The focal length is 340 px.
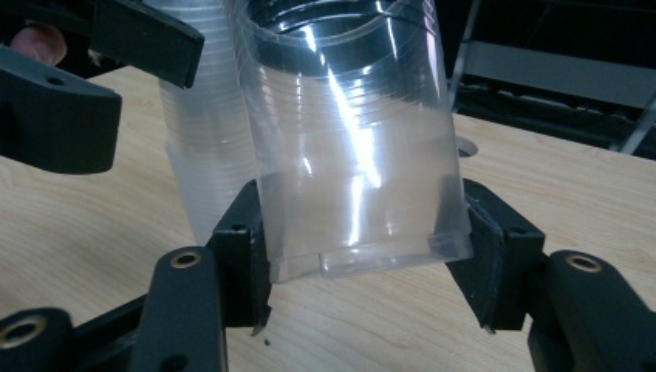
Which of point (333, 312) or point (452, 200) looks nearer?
point (452, 200)

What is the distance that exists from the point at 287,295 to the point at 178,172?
11.0 cm

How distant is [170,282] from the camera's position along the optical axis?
0.063 meters

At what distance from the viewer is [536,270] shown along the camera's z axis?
7.5 centimetres

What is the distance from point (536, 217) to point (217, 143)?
279 millimetres

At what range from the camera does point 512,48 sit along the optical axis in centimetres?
140.7

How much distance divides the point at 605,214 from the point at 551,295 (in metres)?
0.320

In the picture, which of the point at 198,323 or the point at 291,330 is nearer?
the point at 198,323

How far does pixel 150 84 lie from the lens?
51.9 centimetres

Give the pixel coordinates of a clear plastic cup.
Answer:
(351, 148)

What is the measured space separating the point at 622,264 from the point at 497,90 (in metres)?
1.961

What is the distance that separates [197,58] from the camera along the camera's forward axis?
0.455 ft

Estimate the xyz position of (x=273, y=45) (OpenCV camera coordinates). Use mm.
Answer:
(-12, -33, 78)

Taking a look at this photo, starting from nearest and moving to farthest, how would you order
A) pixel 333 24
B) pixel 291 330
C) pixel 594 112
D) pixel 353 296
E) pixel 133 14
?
pixel 333 24 < pixel 133 14 < pixel 291 330 < pixel 353 296 < pixel 594 112

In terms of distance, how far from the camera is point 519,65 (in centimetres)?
143.3

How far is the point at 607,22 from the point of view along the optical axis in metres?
1.446

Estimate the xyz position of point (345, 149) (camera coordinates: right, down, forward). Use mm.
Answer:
(4, -8, 77)

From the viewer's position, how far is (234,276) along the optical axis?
7.4 cm
